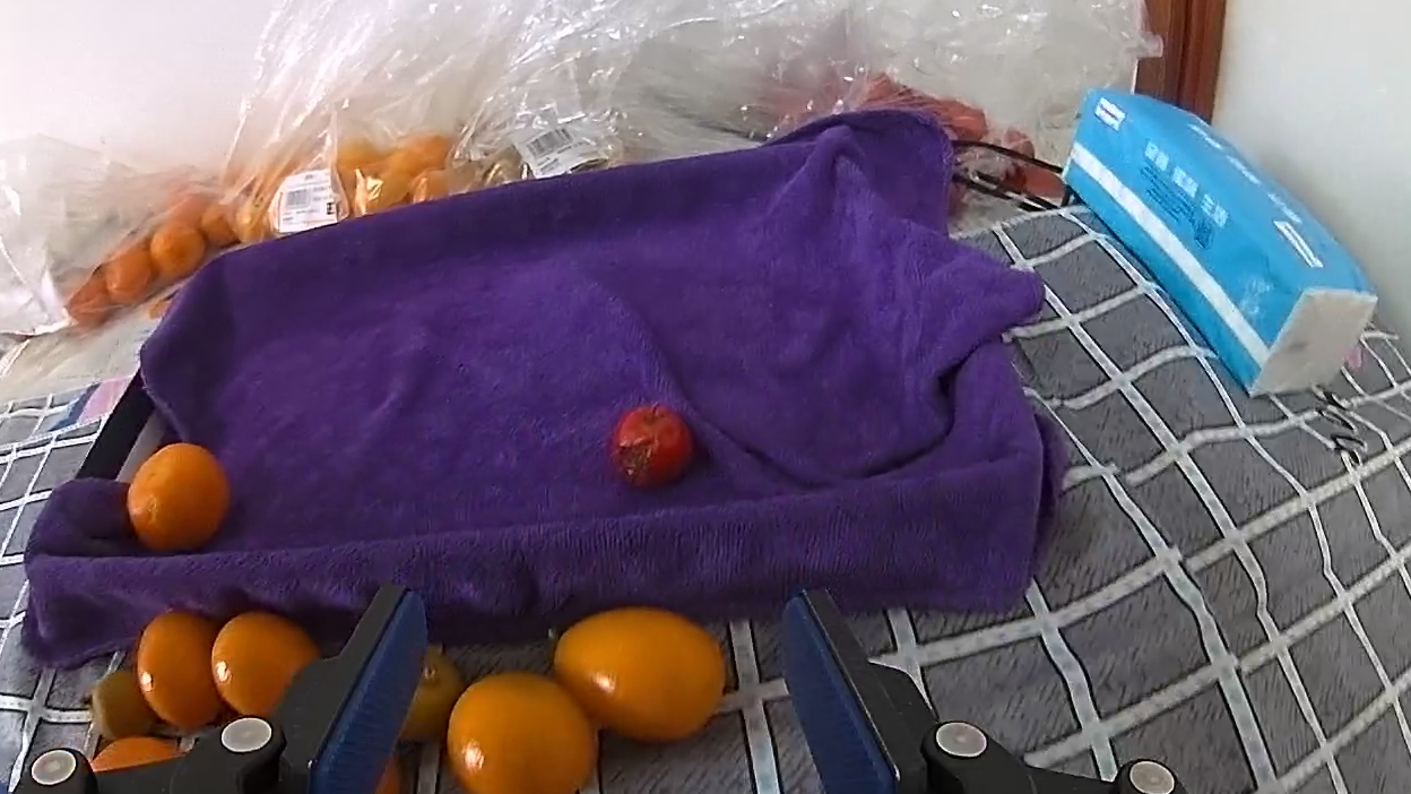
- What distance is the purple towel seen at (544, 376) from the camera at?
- The camera is 25.5 centimeters from the purple towel seen at (544, 376).
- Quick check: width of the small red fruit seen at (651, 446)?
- I'd put it at 2.5 centimeters.
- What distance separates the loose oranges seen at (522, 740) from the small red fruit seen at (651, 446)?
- About 9.3 centimeters apart.
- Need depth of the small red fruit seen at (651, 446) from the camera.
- That's 20.2 centimeters.
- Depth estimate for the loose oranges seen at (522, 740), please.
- Close to 14.0 centimeters.
